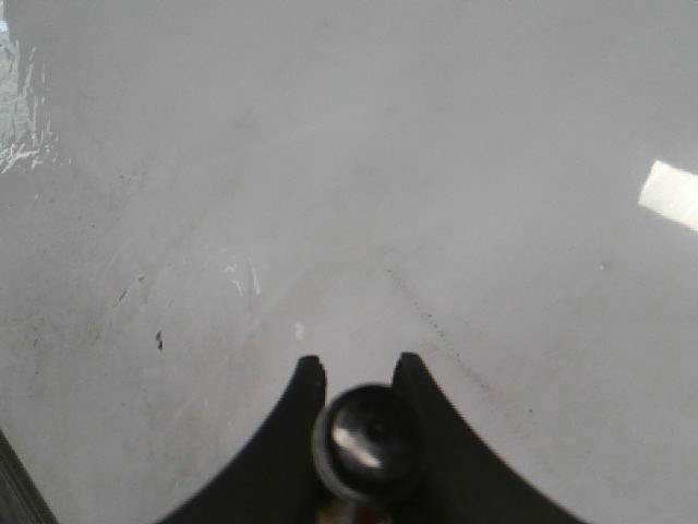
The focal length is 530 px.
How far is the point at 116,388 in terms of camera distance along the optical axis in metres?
0.234

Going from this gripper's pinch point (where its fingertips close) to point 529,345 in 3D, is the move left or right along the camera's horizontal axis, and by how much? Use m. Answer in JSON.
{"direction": "right", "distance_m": 0.058}

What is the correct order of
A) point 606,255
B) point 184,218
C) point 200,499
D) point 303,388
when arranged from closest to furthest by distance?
1. point 200,499
2. point 303,388
3. point 606,255
4. point 184,218

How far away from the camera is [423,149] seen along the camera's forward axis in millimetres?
209

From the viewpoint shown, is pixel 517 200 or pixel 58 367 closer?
pixel 517 200

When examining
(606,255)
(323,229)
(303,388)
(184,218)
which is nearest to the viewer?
(303,388)

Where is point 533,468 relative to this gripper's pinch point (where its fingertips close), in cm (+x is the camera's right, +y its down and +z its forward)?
(5.7, 3.7, 5.4)

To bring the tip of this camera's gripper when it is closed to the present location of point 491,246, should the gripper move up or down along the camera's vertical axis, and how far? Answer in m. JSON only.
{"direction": "up", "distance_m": 0.033}

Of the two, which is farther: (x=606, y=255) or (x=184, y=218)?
(x=184, y=218)

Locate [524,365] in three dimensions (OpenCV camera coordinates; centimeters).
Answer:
(5.7, 3.8, 17.9)

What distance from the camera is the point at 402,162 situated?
21.1 cm

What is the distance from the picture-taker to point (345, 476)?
0.224 feet

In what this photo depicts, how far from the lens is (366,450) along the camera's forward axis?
7.0 cm

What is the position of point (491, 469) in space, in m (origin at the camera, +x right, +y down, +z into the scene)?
(0.019, 0.029, 0.072)

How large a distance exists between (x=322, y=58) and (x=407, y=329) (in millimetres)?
124

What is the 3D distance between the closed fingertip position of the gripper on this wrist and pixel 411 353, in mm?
68

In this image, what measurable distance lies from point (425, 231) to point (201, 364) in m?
0.108

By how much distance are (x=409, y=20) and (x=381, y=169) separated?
2.59 inches

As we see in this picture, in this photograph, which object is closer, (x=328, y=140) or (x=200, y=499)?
(x=200, y=499)

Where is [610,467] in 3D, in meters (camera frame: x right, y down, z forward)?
(0.078, 0.066, 0.164)

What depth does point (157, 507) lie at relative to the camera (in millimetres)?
213

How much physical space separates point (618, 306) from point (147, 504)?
0.627 feet

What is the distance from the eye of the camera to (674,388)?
0.535 ft

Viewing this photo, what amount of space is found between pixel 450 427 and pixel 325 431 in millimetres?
22

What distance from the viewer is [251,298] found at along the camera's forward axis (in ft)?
0.729

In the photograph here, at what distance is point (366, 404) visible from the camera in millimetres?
75

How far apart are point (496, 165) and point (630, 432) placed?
0.098 metres
